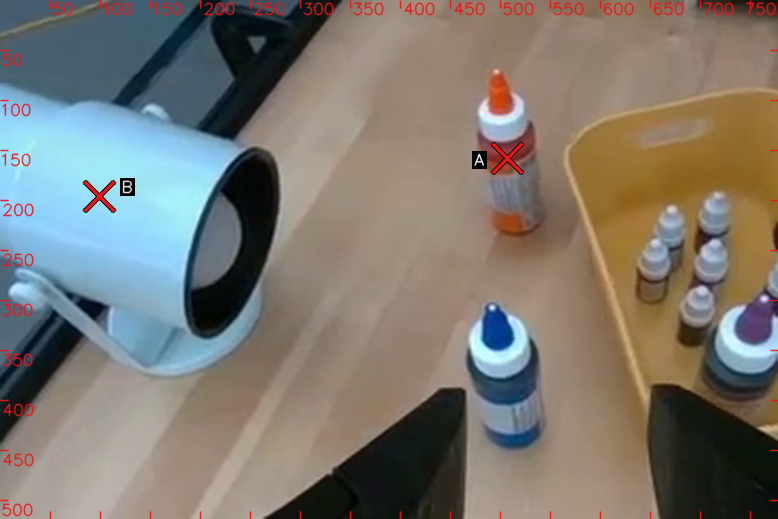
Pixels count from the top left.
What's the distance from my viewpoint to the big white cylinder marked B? 33.7 cm
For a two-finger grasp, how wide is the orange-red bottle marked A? 3.4 cm
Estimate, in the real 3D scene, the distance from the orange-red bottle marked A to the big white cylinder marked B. 21.7 cm
